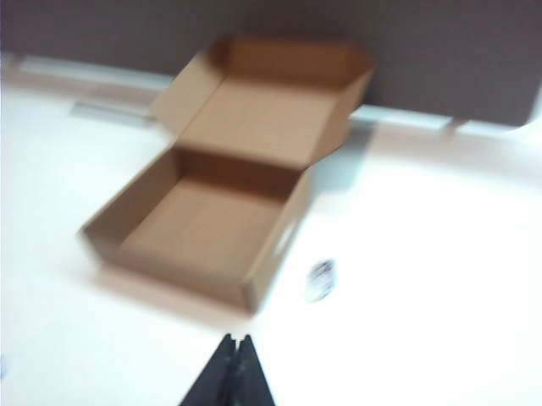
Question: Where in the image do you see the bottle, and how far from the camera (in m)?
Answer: I don't see the bottle anywhere in the frame.

Question: Give a pixel on the box, and its distance along the optical axis in m.
Answer: (204, 229), 0.487m

